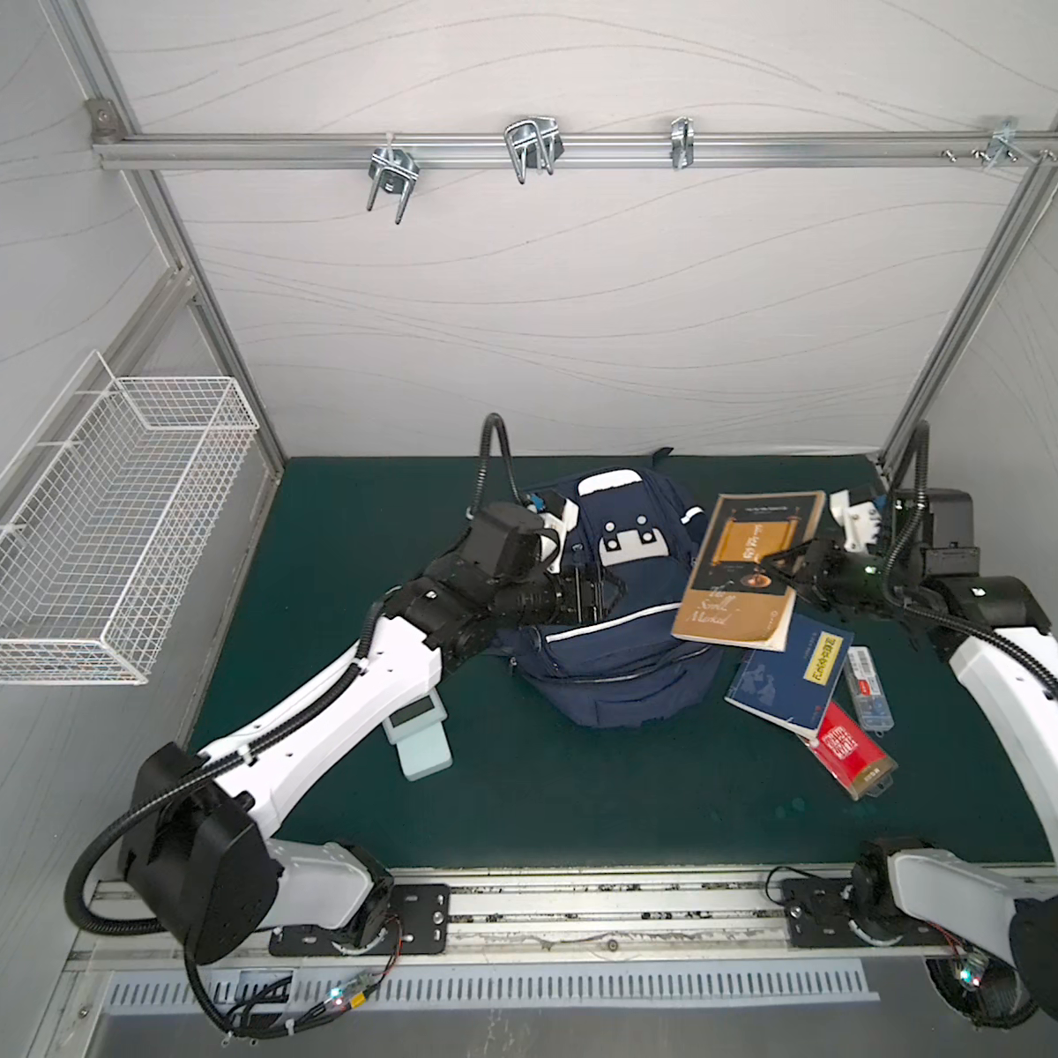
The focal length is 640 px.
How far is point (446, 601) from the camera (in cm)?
56.8
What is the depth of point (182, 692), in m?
0.953
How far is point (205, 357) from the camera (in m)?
1.037
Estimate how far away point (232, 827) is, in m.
0.397
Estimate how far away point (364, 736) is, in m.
0.509
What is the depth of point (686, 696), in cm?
88.5
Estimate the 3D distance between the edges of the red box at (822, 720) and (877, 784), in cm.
10.0
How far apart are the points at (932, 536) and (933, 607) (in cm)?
7.3
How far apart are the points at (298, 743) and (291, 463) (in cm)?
90.4
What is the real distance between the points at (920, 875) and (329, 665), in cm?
58.2
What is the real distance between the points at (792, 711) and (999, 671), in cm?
42.4
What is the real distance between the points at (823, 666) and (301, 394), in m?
0.974
